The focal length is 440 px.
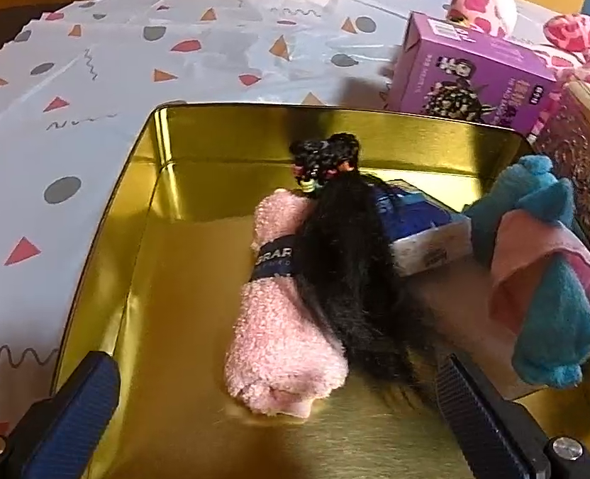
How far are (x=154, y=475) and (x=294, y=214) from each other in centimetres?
14.9

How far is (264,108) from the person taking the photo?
11.29 inches

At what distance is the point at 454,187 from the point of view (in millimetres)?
324

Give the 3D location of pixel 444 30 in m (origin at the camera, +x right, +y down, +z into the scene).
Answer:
(0.115, -0.158, 0.291)

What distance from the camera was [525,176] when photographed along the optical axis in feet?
0.735

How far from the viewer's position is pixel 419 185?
0.320 metres

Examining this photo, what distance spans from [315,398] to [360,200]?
9.7 centimetres

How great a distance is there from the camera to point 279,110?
0.289 m

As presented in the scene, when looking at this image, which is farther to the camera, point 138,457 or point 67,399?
point 138,457

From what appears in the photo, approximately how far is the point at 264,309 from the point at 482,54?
0.786ft

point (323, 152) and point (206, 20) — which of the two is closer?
point (323, 152)

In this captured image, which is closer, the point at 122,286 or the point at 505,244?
the point at 505,244

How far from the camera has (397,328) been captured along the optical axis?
174mm

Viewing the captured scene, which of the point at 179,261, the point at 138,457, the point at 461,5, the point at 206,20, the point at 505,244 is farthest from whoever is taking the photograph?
the point at 206,20

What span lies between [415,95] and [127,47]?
335 millimetres

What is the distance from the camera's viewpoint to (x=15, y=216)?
0.267m

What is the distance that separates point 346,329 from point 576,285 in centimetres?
10.2

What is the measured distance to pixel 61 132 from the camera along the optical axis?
0.336 m

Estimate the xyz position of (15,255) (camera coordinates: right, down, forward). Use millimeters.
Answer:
(-183, 11, 244)

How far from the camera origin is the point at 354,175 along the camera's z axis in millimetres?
226

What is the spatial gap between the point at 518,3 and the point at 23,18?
36.08 inches

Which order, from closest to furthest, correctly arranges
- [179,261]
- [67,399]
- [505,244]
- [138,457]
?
[67,399] → [138,457] → [505,244] → [179,261]

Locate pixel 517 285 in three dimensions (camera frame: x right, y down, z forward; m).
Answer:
(0.102, 0.021, 0.181)
